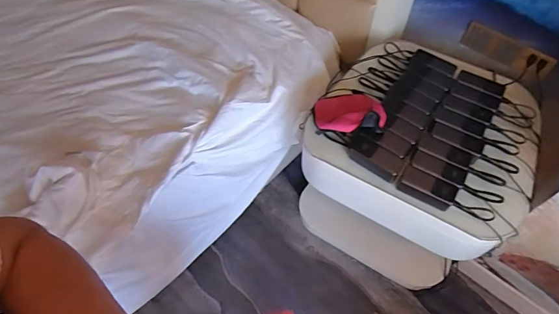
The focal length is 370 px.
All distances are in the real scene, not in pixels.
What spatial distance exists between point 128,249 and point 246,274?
0.442 m

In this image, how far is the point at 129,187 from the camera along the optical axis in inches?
37.83

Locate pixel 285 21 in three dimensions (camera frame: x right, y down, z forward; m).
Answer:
(0.021, -0.444, 1.213)

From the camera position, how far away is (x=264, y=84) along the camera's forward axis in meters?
1.111

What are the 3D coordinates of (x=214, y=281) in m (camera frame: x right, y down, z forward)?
(-0.229, 0.435, 1.291)

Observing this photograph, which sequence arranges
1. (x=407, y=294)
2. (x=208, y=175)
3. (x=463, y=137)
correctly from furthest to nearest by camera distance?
(x=407, y=294) → (x=208, y=175) → (x=463, y=137)

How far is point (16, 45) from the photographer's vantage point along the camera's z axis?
1298 mm

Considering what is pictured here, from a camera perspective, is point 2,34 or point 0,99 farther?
point 2,34

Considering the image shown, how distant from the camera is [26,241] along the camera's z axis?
350 millimetres

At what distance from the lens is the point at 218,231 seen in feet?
4.053

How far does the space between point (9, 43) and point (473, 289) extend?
1841mm

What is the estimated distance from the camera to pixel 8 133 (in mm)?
1073

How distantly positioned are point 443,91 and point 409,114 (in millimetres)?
139

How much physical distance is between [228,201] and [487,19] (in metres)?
0.945

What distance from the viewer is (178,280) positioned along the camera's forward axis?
128.7 cm

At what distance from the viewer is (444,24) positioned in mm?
1140

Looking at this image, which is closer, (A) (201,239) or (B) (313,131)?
(B) (313,131)

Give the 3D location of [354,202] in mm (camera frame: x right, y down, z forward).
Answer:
(207, 126, 1014)

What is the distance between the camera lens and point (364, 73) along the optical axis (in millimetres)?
1072

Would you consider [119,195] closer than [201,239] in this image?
Yes

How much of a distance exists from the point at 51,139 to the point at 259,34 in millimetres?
704

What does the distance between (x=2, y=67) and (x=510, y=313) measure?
1.892 meters

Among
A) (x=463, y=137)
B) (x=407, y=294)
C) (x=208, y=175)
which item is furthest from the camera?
(x=407, y=294)
